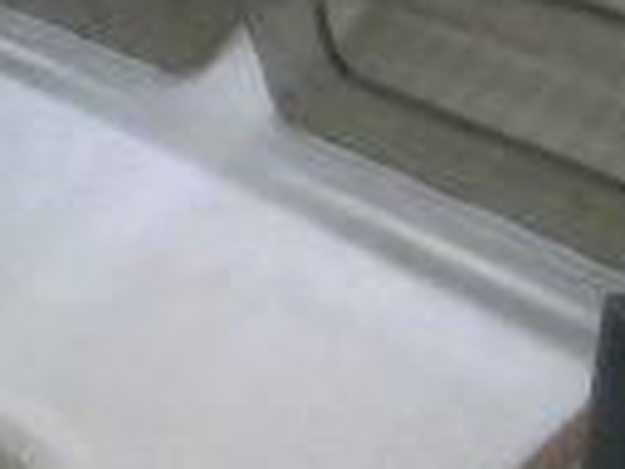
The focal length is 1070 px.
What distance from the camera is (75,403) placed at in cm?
25.7

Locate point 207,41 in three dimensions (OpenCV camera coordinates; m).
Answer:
(-0.032, -0.057, 0.320)

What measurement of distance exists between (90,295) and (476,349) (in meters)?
0.10

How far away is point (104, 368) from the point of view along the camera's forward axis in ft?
0.86

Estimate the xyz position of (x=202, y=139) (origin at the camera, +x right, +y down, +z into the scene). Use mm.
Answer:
(-32, -27, 305)

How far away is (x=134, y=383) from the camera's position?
0.26m

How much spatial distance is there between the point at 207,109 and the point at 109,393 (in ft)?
0.31

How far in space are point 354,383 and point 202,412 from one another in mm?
36

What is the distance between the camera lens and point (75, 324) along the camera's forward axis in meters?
0.27

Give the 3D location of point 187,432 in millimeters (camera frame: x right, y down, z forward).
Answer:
(-30, 47, 246)

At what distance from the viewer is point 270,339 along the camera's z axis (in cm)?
25.8

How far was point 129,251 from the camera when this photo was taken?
0.28m

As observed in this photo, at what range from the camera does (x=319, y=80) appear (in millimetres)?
272

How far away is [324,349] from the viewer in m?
0.25

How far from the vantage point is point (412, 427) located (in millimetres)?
237
